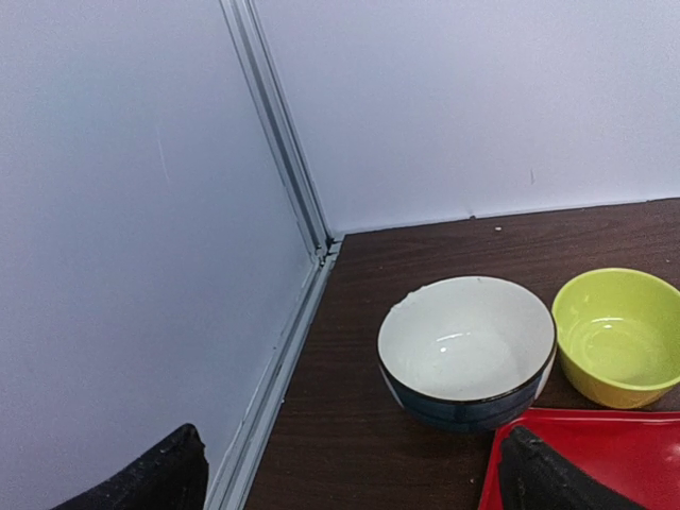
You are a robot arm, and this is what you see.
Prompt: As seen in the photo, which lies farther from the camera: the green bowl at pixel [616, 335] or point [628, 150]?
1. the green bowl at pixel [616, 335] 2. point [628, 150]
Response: 2. point [628, 150]

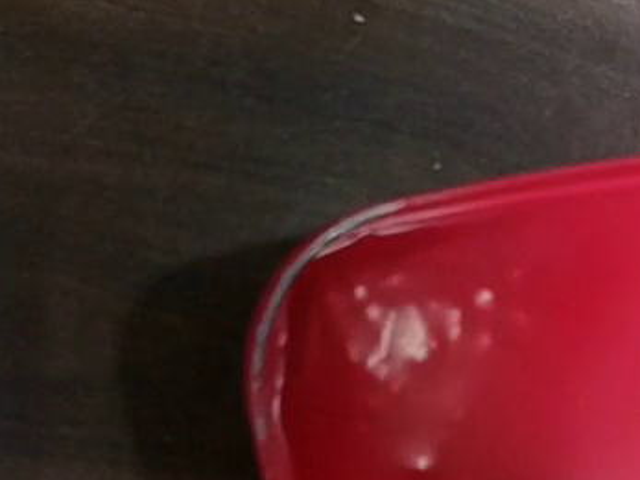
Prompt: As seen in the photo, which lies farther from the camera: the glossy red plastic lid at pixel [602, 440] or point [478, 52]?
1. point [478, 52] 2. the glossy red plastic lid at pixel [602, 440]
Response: 1. point [478, 52]

